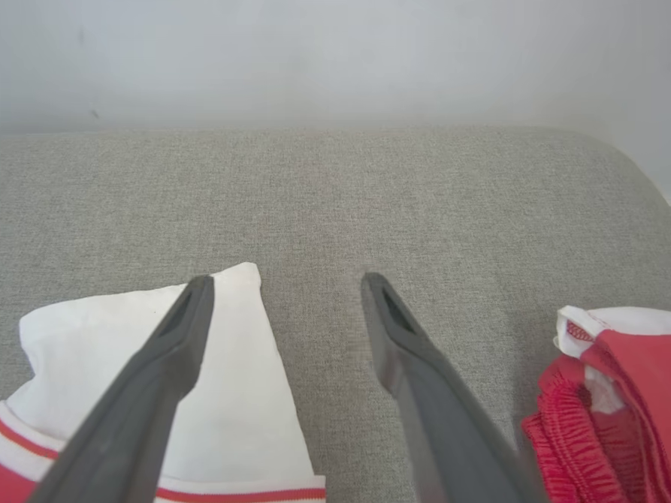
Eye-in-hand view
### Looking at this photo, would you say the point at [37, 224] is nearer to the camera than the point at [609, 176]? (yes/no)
Yes.

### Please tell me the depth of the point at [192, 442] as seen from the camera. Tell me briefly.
Estimated at 0.158 m.

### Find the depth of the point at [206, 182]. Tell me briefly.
The point at [206, 182] sits about 0.249 m away.

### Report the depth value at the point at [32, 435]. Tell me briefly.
About 0.146 m from the camera.

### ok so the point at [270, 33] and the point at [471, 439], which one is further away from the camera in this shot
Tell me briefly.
That would be the point at [270, 33].

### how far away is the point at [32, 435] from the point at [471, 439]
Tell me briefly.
Close to 0.187 m.

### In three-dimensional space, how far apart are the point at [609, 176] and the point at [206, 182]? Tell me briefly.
Looks like 0.307 m.

